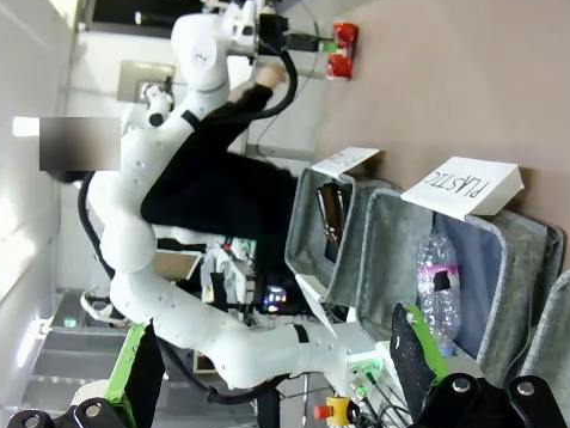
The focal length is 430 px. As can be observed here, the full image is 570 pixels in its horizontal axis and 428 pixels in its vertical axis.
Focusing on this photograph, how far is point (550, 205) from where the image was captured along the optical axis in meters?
0.41

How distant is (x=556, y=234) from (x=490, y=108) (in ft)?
0.63

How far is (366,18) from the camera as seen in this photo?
2.652 ft

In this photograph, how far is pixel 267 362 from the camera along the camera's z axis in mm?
859

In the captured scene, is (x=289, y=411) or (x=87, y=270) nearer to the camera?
(x=289, y=411)

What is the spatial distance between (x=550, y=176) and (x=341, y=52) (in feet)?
1.88

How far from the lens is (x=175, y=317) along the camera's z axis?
831 millimetres

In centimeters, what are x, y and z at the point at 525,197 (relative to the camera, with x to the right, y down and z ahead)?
(27.8, -2.0, 45.0)

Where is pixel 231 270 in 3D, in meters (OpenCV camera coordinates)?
(-0.259, 0.274, 2.073)

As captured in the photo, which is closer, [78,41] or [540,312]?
[540,312]

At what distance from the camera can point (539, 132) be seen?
0.43m

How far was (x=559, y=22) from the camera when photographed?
386 millimetres

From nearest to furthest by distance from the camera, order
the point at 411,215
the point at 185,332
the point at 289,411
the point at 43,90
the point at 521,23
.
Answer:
the point at 521,23 → the point at 411,215 → the point at 185,332 → the point at 289,411 → the point at 43,90

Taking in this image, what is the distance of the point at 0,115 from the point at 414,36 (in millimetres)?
3478

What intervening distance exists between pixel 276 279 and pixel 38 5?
3.61 meters

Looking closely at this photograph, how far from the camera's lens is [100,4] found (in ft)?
15.69

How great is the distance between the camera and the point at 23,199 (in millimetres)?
3657

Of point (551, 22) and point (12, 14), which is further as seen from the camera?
point (12, 14)

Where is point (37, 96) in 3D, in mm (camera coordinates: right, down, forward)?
(-2557, -1246, 3896)

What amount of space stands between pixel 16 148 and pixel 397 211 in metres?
3.87

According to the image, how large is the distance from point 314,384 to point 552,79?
105.89 inches

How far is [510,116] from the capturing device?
1.545 ft

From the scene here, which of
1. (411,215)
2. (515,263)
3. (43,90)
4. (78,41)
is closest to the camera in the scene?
(515,263)
